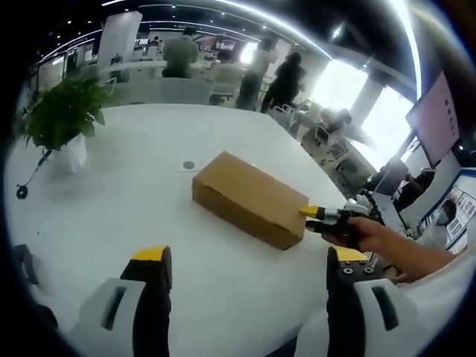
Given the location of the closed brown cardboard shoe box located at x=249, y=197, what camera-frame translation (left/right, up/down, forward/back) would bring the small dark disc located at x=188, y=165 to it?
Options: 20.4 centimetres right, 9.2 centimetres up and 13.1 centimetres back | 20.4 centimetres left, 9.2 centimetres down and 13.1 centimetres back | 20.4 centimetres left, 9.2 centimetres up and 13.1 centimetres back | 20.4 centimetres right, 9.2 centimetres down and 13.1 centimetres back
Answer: 20.4 centimetres right, 9.2 centimetres down and 13.1 centimetres back
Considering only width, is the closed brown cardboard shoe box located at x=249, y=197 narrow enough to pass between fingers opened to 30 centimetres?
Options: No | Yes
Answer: Yes
